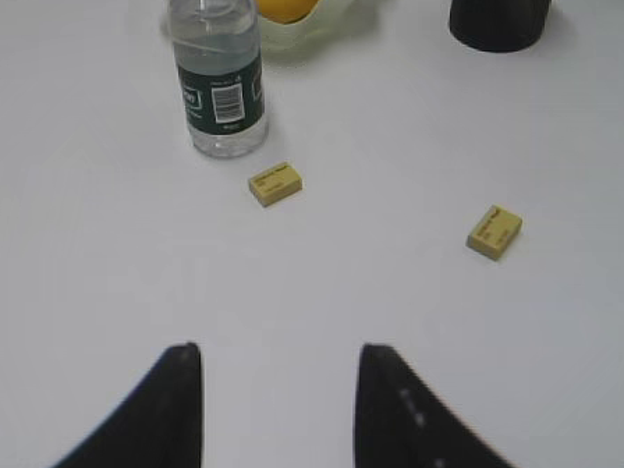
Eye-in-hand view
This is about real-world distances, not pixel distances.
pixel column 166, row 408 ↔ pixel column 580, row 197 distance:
17.0 in
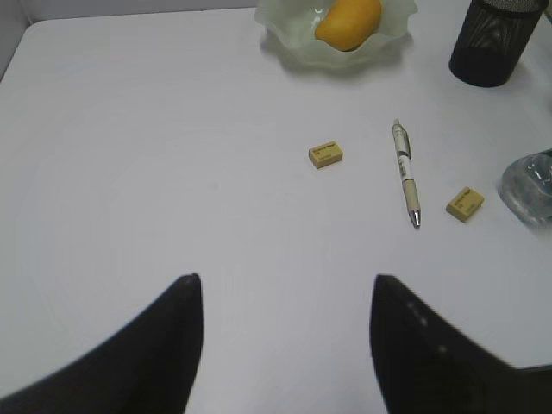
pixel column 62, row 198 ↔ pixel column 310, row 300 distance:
10.7 in
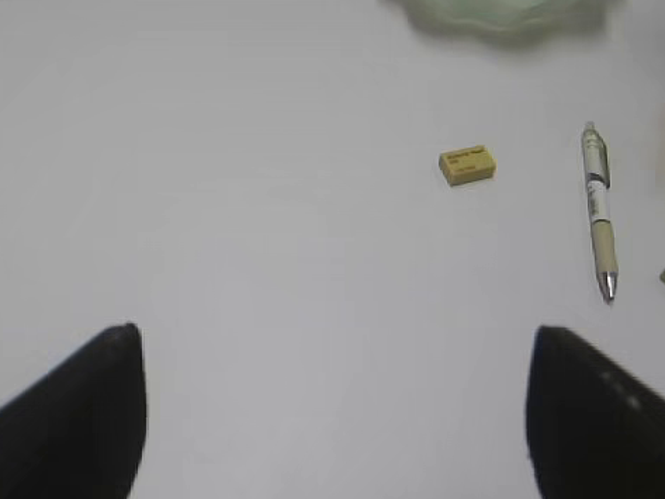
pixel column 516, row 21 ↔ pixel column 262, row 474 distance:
15.7 in
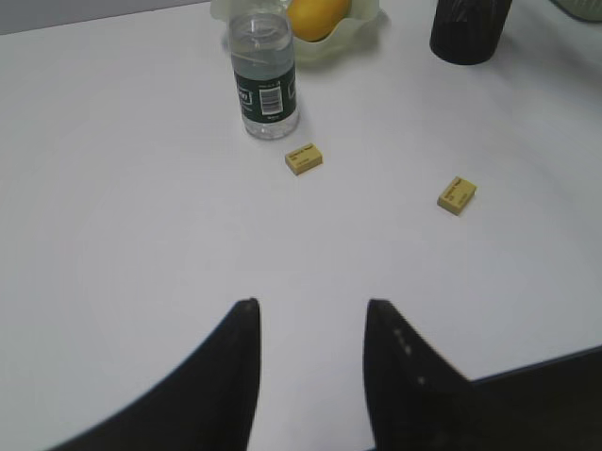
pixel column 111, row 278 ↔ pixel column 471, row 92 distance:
16.3 in
